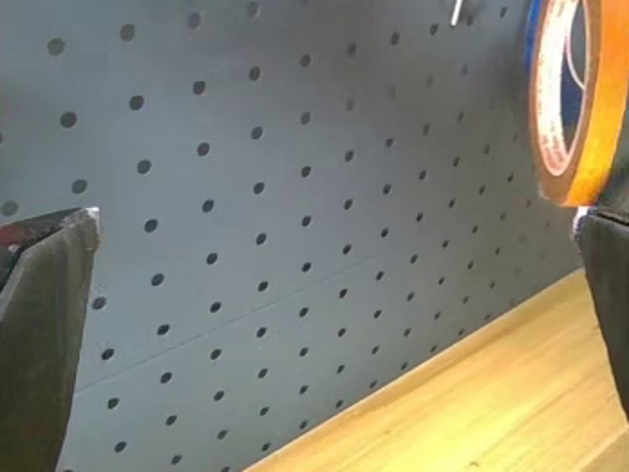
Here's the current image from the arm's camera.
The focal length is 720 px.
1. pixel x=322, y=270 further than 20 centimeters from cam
Yes
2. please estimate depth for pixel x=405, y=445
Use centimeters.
Approximately 35.6 centimeters.
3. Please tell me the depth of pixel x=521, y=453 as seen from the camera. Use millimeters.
It's 351 millimeters away.
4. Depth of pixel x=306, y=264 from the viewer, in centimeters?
Pixel x=306, y=264 sits about 32.9 centimeters away.
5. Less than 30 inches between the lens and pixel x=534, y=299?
Yes
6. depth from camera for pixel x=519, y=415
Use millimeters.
About 372 millimeters.
